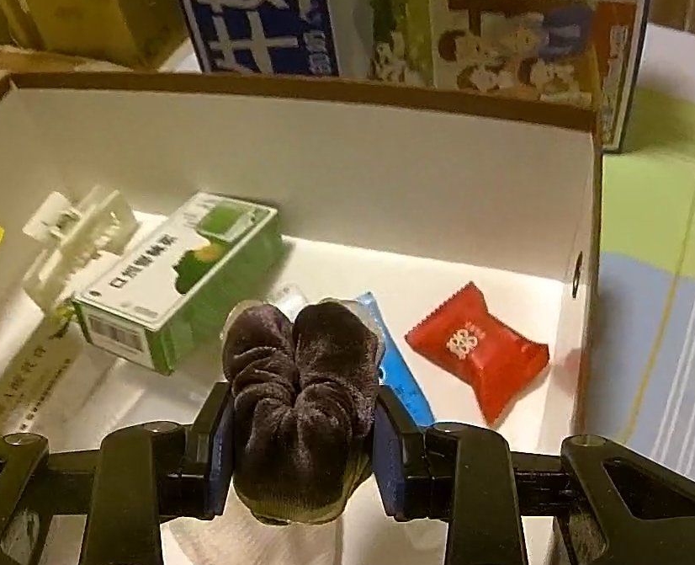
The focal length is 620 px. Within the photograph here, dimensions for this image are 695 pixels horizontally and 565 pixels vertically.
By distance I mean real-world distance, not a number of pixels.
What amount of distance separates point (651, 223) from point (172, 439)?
337mm

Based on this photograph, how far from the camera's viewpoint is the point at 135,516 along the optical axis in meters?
0.071

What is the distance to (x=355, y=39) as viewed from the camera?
35.1cm

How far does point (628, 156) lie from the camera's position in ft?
1.277

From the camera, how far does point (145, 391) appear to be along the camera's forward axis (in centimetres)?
32.0

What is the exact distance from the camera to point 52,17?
109.1cm

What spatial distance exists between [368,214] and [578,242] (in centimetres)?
11.5

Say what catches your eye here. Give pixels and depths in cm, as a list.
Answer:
- bunched dark velvet scrunchie [302,383]: 13.1 cm

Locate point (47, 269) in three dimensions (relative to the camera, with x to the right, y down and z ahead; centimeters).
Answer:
(-17.5, -0.6, 34.1)

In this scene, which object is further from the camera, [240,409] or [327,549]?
[327,549]

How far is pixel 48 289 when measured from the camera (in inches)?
13.37

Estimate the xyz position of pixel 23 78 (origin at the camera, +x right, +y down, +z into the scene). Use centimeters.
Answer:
(-19.7, -12.3, 33.5)

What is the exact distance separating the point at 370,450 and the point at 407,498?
0.028 meters

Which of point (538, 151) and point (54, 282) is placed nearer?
point (538, 151)

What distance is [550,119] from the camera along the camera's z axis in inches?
9.95

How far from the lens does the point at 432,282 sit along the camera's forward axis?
344 mm

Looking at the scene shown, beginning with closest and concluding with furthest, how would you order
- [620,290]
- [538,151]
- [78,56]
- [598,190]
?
[598,190], [538,151], [620,290], [78,56]

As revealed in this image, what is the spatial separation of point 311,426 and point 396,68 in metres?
0.291
